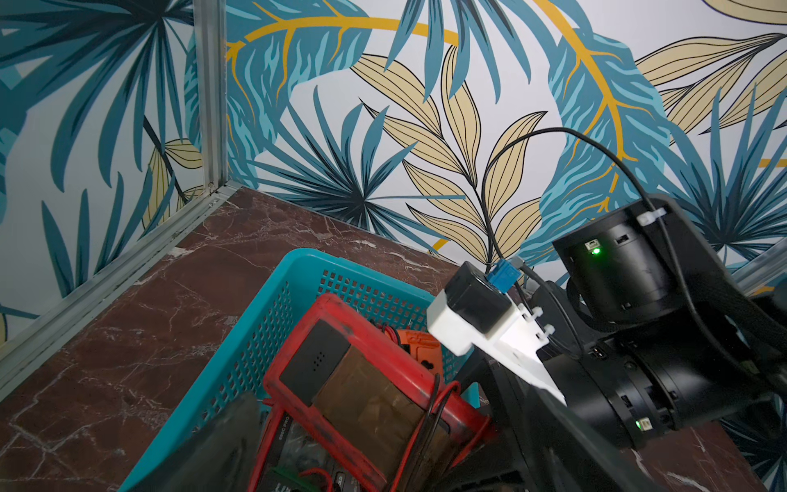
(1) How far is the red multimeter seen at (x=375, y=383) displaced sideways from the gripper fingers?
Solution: left 13 mm
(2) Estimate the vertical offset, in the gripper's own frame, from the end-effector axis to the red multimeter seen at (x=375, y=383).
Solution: down 91 mm
